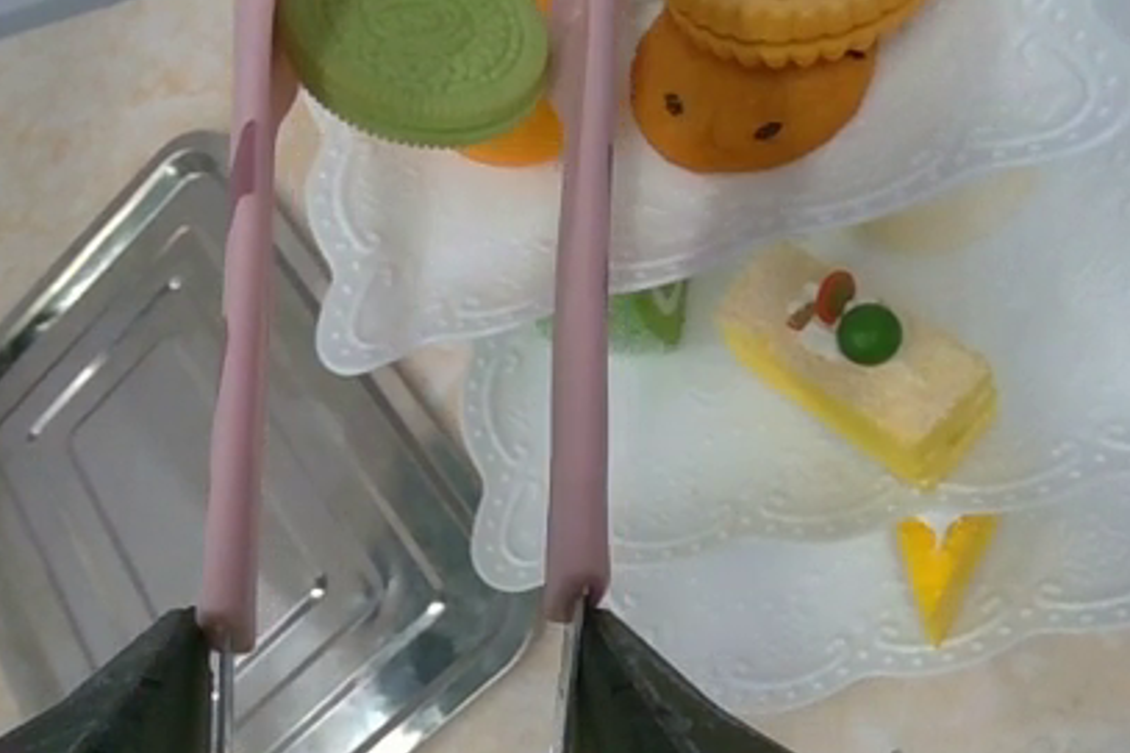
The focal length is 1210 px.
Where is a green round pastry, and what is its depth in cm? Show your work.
Position in the image: (412, 31)
Endpoints: (277, 12), (544, 65)
Apparent span = sqrt((544 - 277)^2 + (65 - 12)^2) = 272 px
Real span: about 3.5 cm
Depth = focal length * real span / apparent span = 1210 * 3.5 / 272 = 15.6 cm
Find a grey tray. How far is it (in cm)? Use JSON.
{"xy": [68, 420], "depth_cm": 64.9}
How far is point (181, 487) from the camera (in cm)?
59.8
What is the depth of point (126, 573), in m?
0.603
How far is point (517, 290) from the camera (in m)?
0.225
